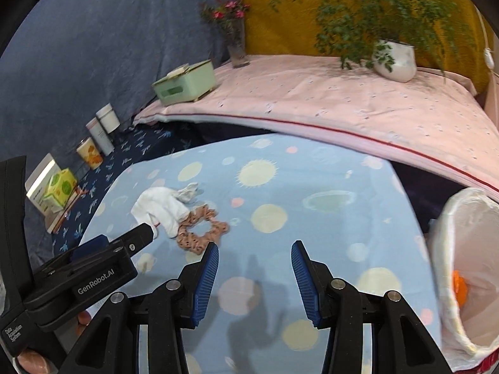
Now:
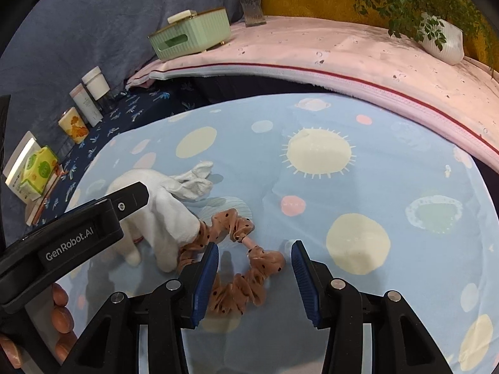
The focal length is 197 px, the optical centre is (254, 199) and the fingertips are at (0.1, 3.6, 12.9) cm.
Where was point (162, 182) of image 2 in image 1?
[171, 193]
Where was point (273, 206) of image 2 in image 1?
[227, 202]
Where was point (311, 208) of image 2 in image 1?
[246, 202]
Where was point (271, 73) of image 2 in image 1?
[237, 122]
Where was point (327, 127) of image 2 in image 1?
[266, 158]
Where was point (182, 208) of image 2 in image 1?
[181, 204]
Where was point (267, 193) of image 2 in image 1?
[225, 197]
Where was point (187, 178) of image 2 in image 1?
[184, 190]
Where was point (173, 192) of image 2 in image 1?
[177, 197]
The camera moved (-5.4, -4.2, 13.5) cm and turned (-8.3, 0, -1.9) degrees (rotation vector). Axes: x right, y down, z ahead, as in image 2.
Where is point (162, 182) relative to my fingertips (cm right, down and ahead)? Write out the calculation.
Same point in image 1: (171, 193)
Lens distortion: small
Corrected for the turn = (171, 193) rotated by (8.3, 0, 1.9) degrees = (170, 161)
Shift in y = 161 - 182 = -21 px
Pixels from centre = 161 - 199 = -38 px
Depth = (focal length × move down - pixels from centre × move ahead) / shift = (197 × (-4.2) - (-38) × 13.5) / (-21) = (-827.4 - (-513)) / (-21) = -314.4 / (-21) = 15.0 cm
Right of the camera ≈ -7.6 cm
Down from the camera ≈ -1.4 cm
From the fingertips = (right, down, depth) - fingertips = (-7.6, -1.4, 15.0) - (0.1, 3.6, 12.9) = (-7.7, -5.0, 2.1) cm
Between the fingers? no
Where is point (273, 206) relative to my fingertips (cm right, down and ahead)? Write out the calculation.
Same point in image 1: (227, 202)
Lens distortion: small
Corrected for the turn = (227, 202) rotated by (8.3, 0, 1.9) degrees = (227, 172)
Shift in x = 227 - 273 = -46 px
Pixels from centre = 227 - 254 = -27 px
Depth = (focal length × move right - pixels from centre × move ahead) / shift = (197 × (-5.4) - (-27) × 13.5) / (-46) = (-1063.8 - (-364.5)) / (-46) = -699.3 / (-46) = 15.2 cm
Right of the camera = (x - centre x) × depth / focal length = (273 - 254) × 15.2 / 197 = 1.5 cm
Down from the camera = (y - centre y) × depth / focal length = (206 - 199) × 15.2 / 197 = 0.5 cm
From the fingertips = (right, down, depth) - fingertips = (1.5, 0.5, 15.2) - (0.1, 3.6, 12.9) = (1.4, -3.1, 2.3) cm
Between the fingers? no
